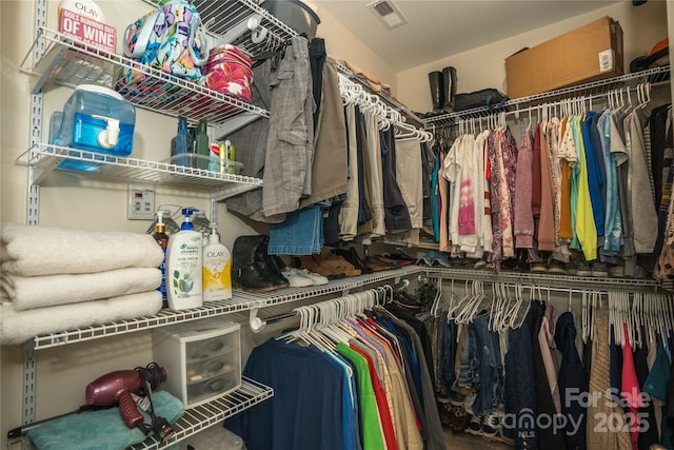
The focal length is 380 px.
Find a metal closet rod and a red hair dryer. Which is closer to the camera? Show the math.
Metal closet rod: at (556, 97), depth ≈ 200.1 cm
Red hair dryer: at (124, 390), depth ≈ 98.9 cm
Comparison: 98.9 < 200.1
Answer: red hair dryer
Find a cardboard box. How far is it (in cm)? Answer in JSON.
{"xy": [568, 59], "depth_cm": 185.7}
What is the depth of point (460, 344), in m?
2.063
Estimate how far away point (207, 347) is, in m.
1.096
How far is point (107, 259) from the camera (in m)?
0.867
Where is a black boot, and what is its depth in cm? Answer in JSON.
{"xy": [254, 266], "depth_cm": 132.8}
